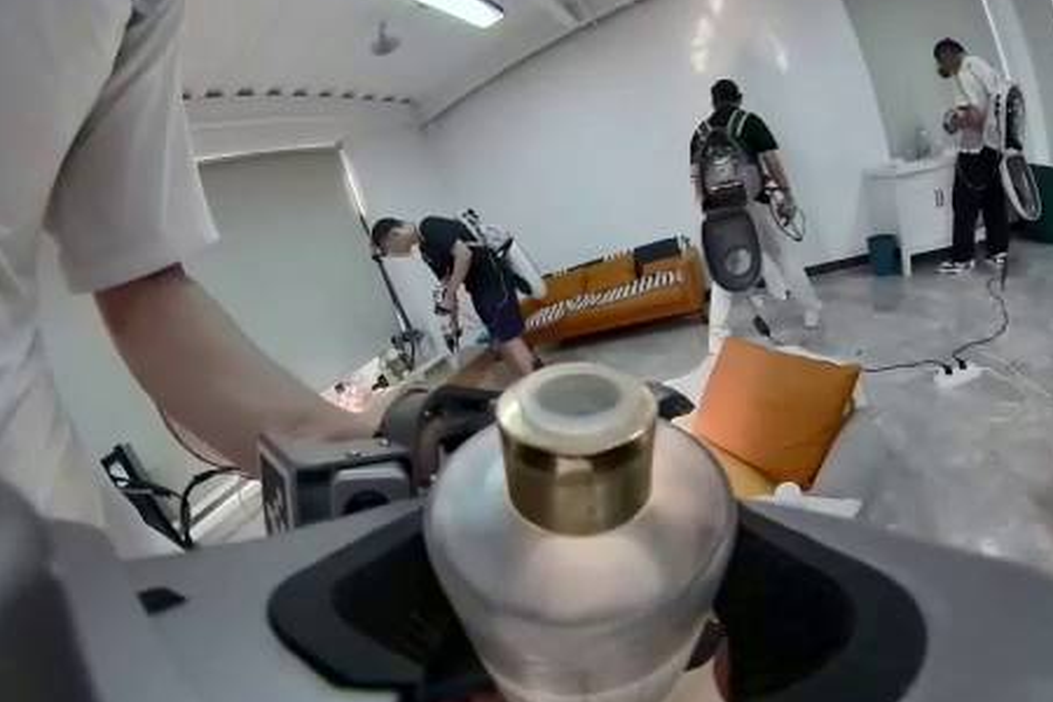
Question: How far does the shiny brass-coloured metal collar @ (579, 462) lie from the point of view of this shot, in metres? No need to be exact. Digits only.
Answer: 0.06

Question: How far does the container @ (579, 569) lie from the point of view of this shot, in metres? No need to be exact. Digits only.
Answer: 0.06

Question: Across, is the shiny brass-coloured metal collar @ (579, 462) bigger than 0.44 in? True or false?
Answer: True

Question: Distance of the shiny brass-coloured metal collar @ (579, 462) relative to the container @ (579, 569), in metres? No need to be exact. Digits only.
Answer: 0.02

